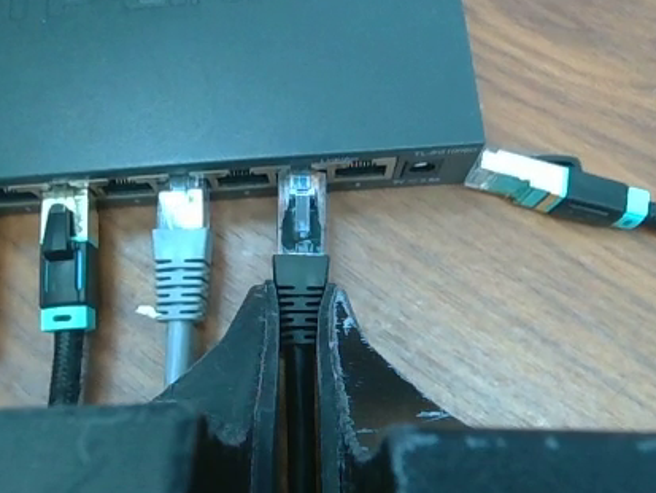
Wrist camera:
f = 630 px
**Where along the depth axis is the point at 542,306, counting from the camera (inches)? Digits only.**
6.2

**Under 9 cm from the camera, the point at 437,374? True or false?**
False

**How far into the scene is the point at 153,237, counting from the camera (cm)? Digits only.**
14.7

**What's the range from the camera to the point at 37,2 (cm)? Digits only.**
15.2

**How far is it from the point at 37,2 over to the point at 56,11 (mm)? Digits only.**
6

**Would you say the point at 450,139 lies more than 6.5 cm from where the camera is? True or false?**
True

